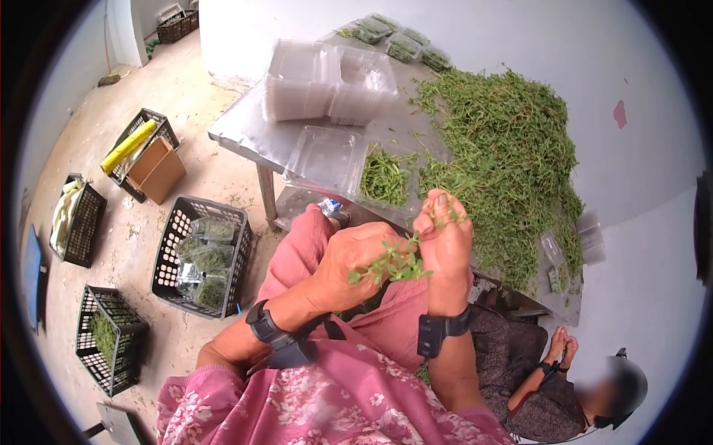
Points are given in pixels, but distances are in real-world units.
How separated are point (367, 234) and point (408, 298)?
0.240 metres

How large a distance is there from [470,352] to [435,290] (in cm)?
13.1

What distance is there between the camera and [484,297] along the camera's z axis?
3.849 feet

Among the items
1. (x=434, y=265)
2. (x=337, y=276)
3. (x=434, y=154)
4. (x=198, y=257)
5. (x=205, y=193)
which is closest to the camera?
(x=337, y=276)

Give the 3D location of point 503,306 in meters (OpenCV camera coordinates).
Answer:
(1.094, 0.608, 1.485)

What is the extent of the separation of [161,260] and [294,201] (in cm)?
68.0

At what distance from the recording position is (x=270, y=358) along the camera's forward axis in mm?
249

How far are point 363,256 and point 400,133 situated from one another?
38.2 cm

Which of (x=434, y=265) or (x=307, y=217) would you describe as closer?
(x=434, y=265)

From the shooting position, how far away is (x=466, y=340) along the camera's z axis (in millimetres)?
294

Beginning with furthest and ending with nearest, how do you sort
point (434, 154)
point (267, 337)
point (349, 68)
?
point (434, 154), point (349, 68), point (267, 337)

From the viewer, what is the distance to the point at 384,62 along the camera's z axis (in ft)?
1.211

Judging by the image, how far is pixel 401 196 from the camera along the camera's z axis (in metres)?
0.396

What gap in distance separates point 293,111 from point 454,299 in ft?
1.325

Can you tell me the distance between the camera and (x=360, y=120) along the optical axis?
422 mm

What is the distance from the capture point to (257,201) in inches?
43.33

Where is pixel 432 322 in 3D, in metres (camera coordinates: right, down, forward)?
(0.088, 0.120, 0.268)

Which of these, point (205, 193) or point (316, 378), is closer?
point (316, 378)

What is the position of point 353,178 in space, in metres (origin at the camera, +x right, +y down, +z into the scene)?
(-0.018, -0.083, 0.369)

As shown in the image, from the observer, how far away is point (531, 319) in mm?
1253

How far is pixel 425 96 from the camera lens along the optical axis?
562mm

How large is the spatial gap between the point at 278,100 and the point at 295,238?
292 millimetres

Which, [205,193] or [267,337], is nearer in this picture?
[267,337]
